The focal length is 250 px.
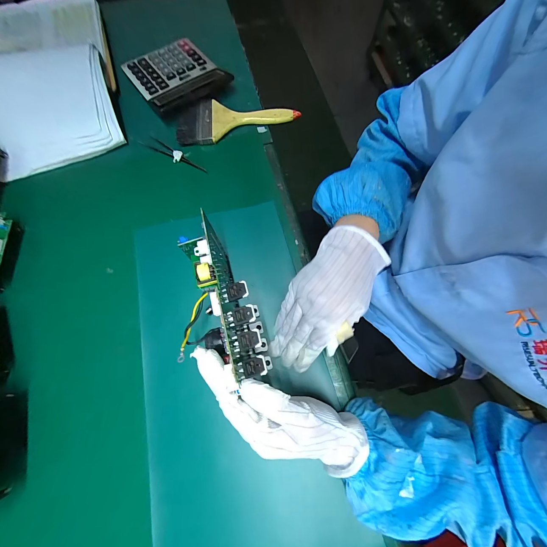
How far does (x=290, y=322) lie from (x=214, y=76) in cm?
45.7

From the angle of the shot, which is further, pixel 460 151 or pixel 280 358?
pixel 280 358

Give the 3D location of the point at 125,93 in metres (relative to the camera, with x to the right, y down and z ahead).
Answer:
(-0.271, -0.329, 0.458)

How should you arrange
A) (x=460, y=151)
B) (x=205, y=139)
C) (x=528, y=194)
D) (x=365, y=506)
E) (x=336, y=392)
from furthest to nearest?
1. (x=205, y=139)
2. (x=336, y=392)
3. (x=365, y=506)
4. (x=460, y=151)
5. (x=528, y=194)

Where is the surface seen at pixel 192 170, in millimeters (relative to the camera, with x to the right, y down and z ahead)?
(-135, -171, 416)

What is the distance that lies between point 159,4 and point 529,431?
101.2cm

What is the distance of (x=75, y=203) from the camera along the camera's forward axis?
0.44 metres

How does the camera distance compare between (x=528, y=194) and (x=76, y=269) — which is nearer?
(x=528, y=194)

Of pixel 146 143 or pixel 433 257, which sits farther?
pixel 146 143

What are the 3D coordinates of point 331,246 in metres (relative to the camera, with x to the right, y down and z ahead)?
(0.066, -0.030, 0.283)

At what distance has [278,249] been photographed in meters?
0.36

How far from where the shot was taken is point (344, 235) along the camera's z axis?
27.7cm

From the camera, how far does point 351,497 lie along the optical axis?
0.24 meters

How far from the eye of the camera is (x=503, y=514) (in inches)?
8.86

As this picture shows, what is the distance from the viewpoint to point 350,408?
11.14 inches

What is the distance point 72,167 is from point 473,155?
1.808 ft

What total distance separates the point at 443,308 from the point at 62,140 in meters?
0.60

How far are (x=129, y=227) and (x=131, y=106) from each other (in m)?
0.22

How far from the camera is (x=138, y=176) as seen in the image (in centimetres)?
44.2

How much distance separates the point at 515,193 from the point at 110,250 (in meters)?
0.56

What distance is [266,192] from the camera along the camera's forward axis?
39.9 centimetres

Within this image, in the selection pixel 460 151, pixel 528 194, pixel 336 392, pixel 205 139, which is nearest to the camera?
pixel 528 194

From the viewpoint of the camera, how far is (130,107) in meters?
0.45
